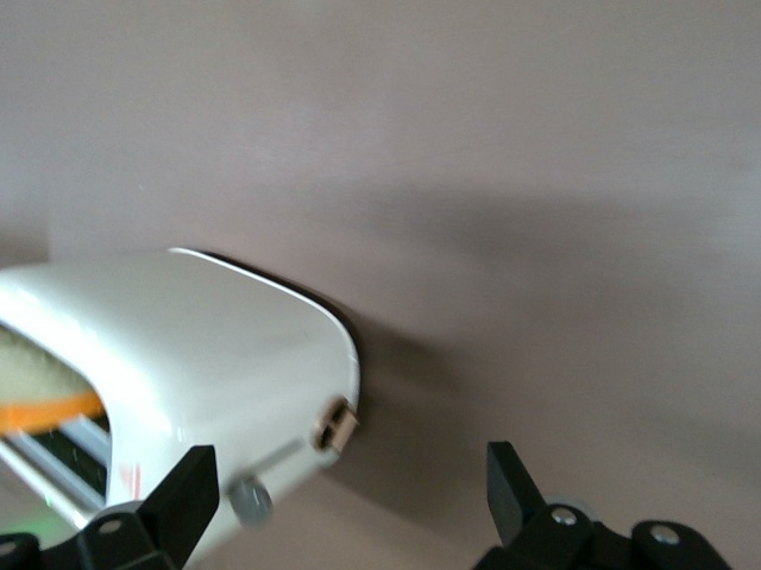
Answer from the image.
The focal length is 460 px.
Distance from the fingertips to the toaster at (203, 343): 0.135 m.
Distance from the fingertips to the button at (251, 500): 0.107 m.
The off-center distance of the tan lever at (334, 424) from the gripper centerline is 0.026 m to the left.
The remaining forward travel before the fingers are even with the tan lever at (334, 424) is 0.150 m.
